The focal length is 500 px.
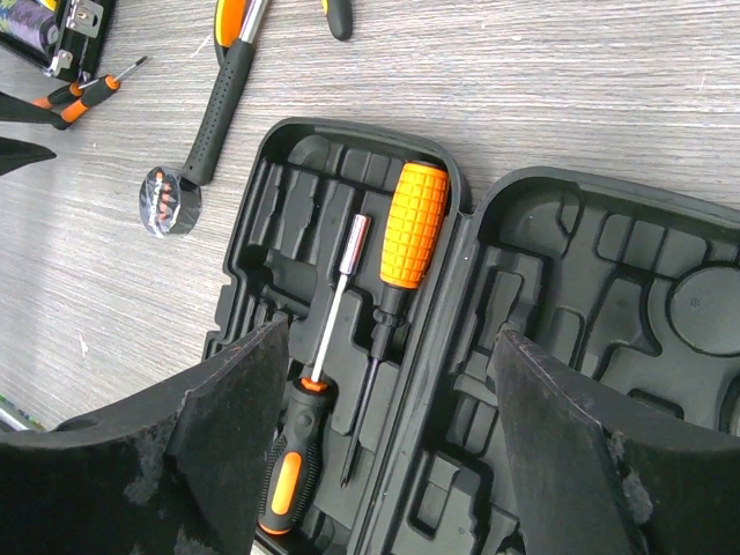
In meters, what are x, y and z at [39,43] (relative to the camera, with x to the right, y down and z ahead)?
(-0.285, -0.202, 0.447)

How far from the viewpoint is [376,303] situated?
279 mm

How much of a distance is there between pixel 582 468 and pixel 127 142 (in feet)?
1.543

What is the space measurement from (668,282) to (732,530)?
0.183m

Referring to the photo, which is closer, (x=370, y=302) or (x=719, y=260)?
(x=719, y=260)

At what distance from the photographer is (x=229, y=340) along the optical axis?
1.067ft

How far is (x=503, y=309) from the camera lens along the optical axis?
23.4 cm

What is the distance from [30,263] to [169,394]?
1.829 feet

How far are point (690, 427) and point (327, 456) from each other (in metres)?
0.251

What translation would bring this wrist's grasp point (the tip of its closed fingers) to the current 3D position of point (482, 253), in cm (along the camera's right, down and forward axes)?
(4.7, -2.8, 8.2)

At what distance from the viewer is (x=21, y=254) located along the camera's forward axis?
21.92 inches

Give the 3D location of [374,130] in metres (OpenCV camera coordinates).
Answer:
(0.003, -0.078, 0.264)

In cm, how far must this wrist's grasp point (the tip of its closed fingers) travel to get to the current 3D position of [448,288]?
9.4

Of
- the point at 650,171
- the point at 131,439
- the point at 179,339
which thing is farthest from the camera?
the point at 179,339

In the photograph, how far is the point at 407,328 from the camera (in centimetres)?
26.1

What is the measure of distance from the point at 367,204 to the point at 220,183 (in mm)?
150

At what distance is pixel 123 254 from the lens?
449 millimetres

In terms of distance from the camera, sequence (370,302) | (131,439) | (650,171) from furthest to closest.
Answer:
(370,302)
(650,171)
(131,439)

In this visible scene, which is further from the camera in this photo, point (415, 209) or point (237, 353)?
point (415, 209)

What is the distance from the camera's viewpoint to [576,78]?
0.238 metres

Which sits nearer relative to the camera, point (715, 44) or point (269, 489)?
point (715, 44)

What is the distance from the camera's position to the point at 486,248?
0.762ft

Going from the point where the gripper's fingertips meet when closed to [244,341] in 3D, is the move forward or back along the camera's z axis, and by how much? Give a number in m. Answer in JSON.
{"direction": "back", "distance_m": 0.023}

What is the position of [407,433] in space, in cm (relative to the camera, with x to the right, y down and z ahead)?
(1.9, 7.8, 25.1)

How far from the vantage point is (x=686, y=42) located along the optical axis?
0.697 ft

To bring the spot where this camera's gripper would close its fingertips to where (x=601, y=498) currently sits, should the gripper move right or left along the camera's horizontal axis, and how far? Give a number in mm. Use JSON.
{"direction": "right", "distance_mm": 27}

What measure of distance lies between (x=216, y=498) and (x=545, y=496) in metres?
0.062
